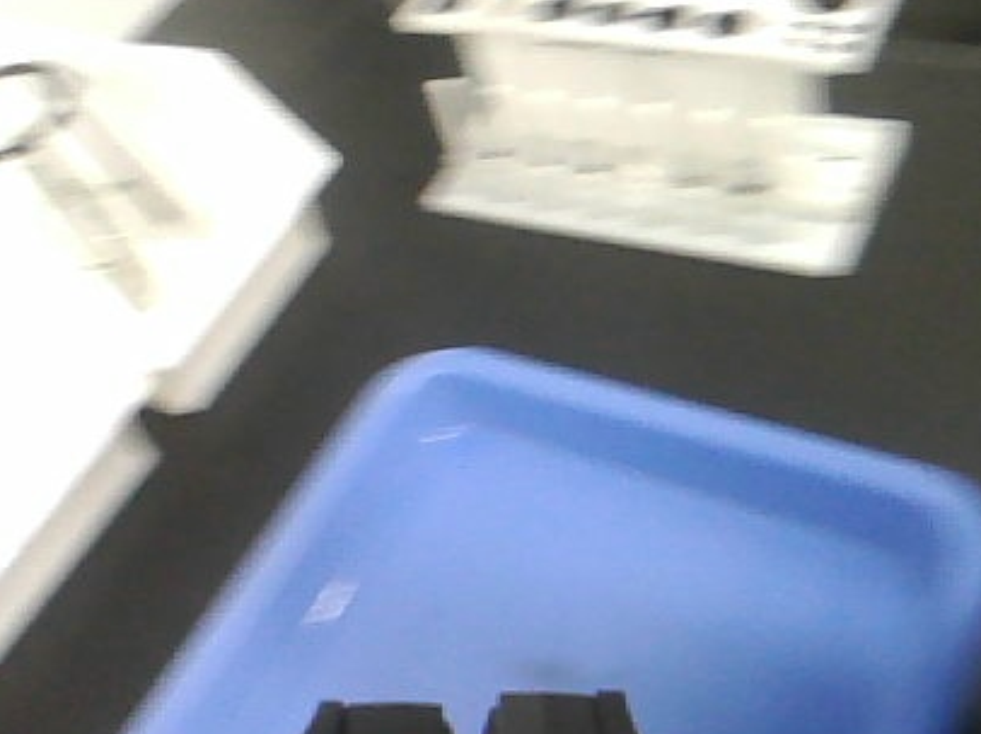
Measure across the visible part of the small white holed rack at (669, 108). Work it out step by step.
Real span ≈ 23.3 cm
Opposite edges: (427, 97), (886, 119)
Span in pixels = √((886 − 427)² + (119 − 97)²) = 460 px
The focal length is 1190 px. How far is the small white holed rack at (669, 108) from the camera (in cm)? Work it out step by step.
Distance = focal length × real span / span in pixels = 1190 × 23.3 / 460 = 60.3 cm
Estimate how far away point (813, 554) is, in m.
0.461
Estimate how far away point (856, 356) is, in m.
0.518
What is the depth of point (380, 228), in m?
0.650
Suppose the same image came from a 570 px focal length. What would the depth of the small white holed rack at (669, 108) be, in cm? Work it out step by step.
Distance = focal length × real span / span in pixels = 570 × 23.3 / 460 = 28.9 cm
